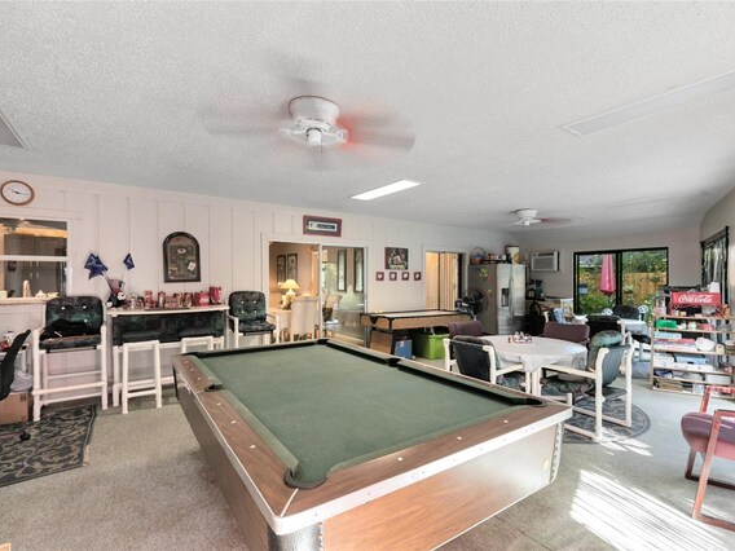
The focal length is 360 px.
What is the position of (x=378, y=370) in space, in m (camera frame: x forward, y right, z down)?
(2.61, 0.09, 0.68)

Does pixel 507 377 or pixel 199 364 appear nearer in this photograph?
pixel 199 364

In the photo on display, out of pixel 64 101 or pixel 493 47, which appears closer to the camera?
pixel 493 47

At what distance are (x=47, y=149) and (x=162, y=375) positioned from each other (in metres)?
2.95

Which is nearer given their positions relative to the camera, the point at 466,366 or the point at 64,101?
the point at 64,101

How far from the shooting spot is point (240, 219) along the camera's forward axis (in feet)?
18.5

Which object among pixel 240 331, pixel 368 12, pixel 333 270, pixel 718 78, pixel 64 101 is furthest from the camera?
pixel 333 270

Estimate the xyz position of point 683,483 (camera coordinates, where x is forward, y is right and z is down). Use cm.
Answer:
(250, 227, 149)

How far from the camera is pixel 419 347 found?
6.76 meters

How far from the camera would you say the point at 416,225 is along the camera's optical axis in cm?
765

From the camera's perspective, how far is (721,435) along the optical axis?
2.23 m

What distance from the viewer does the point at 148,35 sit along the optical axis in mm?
1773

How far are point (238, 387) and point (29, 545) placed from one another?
137 cm

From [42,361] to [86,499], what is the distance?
7.83ft

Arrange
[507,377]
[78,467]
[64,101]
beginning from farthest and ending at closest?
1. [507,377]
2. [78,467]
3. [64,101]

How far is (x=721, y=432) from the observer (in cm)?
227

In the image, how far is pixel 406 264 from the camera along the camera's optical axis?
298 inches

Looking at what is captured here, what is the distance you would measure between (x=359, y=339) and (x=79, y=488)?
5010 mm

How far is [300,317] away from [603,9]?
6.55m

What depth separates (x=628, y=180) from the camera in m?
4.14

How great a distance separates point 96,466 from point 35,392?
1542mm

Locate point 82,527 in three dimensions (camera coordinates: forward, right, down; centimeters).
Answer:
(225, -169, 150)

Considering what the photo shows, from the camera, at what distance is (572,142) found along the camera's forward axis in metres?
3.01
